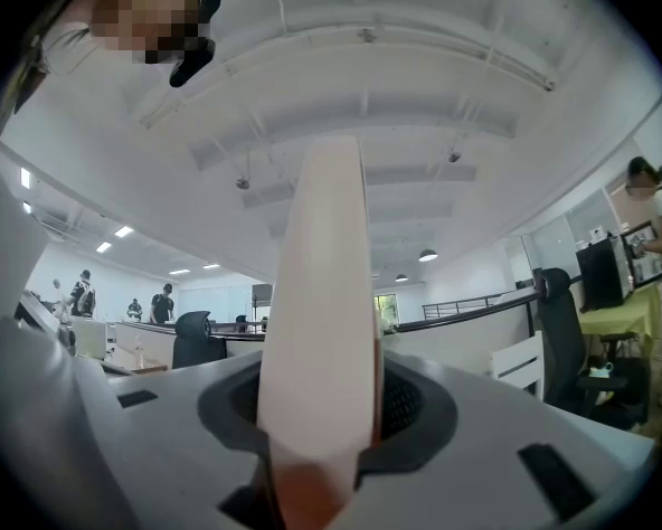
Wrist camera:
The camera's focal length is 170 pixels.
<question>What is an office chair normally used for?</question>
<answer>It is used for sitting on, usually at a desk.</answer>
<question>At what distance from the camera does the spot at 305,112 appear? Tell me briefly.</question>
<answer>It's 6.0 feet away.</answer>
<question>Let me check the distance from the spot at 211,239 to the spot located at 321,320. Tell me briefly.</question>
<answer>It's about 12.7 feet.</answer>
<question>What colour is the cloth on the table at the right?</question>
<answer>Yellow-green</answer>
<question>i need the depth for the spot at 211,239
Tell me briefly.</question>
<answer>Approximately 9.9 feet.</answer>
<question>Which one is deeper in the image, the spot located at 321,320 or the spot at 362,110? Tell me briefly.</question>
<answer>That's the spot at 362,110.</answer>
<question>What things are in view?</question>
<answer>A tall pale object held upright in a dark frame, a light table, office chairs, several people, ceiling lights, a railing and a cloth-covered table.</answer>
